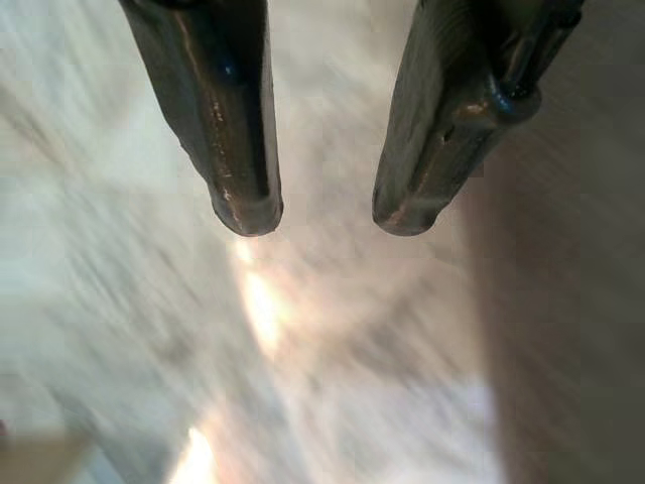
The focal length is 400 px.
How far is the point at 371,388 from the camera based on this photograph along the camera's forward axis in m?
0.94

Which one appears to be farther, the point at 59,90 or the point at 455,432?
the point at 455,432

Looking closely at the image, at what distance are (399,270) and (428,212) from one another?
73.9cm

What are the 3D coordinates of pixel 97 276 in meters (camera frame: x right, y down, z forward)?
(-0.512, 0.083, 0.892)

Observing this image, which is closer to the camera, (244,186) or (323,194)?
(244,186)

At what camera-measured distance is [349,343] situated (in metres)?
0.89

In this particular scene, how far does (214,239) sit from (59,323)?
1.572ft

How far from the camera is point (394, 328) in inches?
33.87

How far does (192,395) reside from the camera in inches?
40.09

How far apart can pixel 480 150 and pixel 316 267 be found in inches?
29.89

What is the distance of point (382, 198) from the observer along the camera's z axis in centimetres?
9.0

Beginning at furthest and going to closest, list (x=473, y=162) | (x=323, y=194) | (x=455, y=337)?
(x=455, y=337), (x=323, y=194), (x=473, y=162)

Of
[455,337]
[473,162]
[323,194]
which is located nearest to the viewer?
[473,162]

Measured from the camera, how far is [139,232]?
0.84 metres

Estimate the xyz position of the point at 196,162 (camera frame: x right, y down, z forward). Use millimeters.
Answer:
(-23, -14, 70)

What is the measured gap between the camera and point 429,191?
74mm

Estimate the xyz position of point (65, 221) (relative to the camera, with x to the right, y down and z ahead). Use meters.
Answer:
(-0.560, -0.041, 0.852)

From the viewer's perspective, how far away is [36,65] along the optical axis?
762 millimetres

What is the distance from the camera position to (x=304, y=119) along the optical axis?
700 mm

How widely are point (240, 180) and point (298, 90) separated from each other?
2.159 ft

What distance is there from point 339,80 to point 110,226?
567 millimetres

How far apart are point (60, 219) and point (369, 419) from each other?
84.8 cm

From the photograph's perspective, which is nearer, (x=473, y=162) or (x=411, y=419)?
(x=473, y=162)
